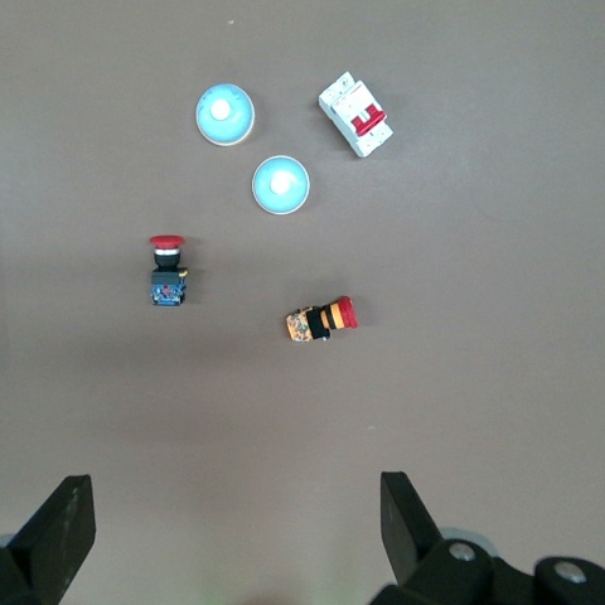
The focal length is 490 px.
To reach the breaker located at column 356, row 116, the hand has to go right.
Aligning the fingers with the breaker located at column 356, row 116, as seen in the wrist camera, takes a vertical move of 0.204 m up.
The range from the camera to the breaker located at column 356, row 116 is 0.470 m.
